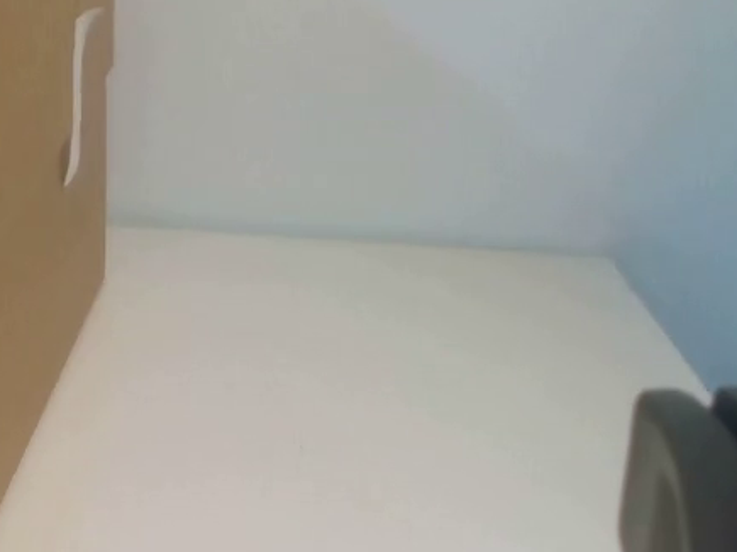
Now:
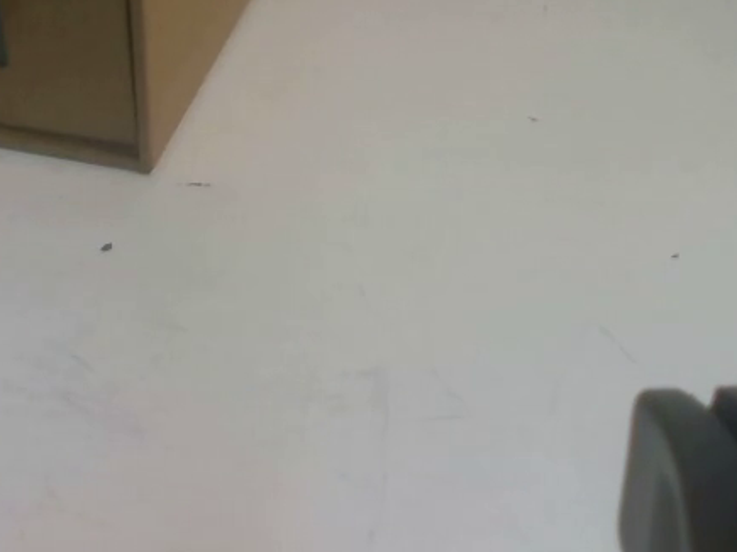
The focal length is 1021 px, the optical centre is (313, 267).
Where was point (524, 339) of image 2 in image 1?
out of view
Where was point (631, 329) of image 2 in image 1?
out of view
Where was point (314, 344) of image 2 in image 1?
out of view
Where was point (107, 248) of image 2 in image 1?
out of view
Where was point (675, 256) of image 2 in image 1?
out of view
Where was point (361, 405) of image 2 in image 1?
out of view
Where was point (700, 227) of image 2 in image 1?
out of view
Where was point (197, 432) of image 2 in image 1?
out of view
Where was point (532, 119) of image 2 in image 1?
out of view
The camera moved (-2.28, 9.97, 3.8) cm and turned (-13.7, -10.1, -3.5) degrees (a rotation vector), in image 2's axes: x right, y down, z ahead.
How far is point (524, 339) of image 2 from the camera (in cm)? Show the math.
In image 1: out of view, so can't triangulate
Estimated depth ≈ 31.8 cm
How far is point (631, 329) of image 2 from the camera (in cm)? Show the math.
In image 1: out of view, so can't triangulate
Estimated depth ≈ 32.4 cm
